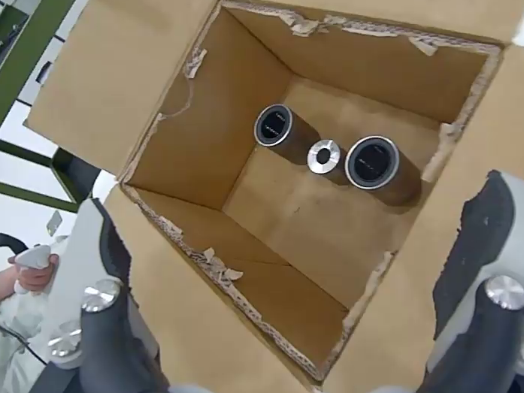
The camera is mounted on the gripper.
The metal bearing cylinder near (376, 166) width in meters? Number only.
0.045

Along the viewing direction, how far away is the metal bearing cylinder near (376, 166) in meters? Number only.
0.332

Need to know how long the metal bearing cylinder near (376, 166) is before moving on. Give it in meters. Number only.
0.082

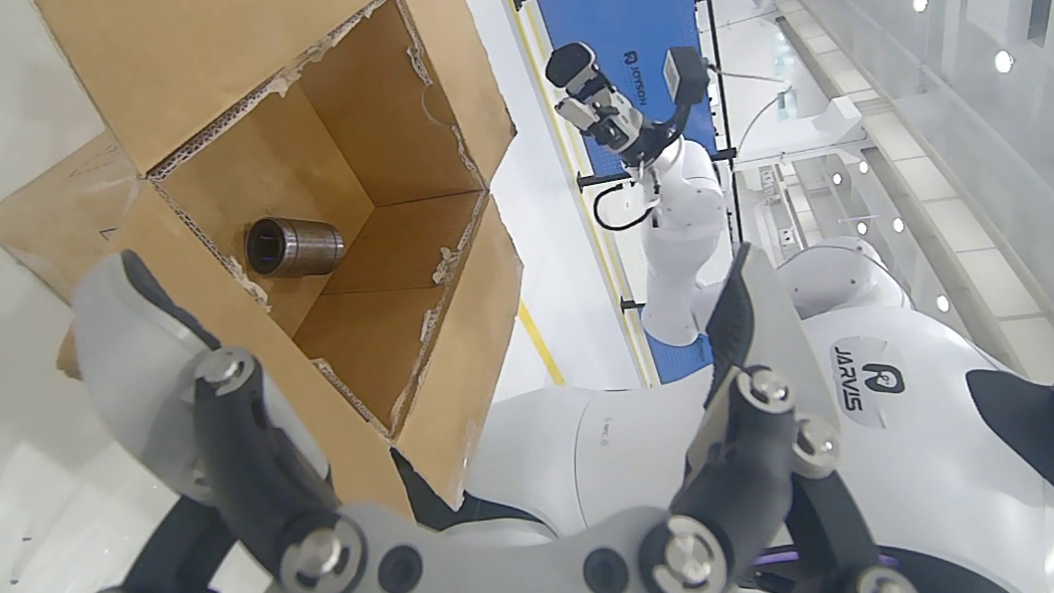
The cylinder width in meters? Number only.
0.048

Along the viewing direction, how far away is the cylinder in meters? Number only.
0.413

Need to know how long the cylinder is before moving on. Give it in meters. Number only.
0.084

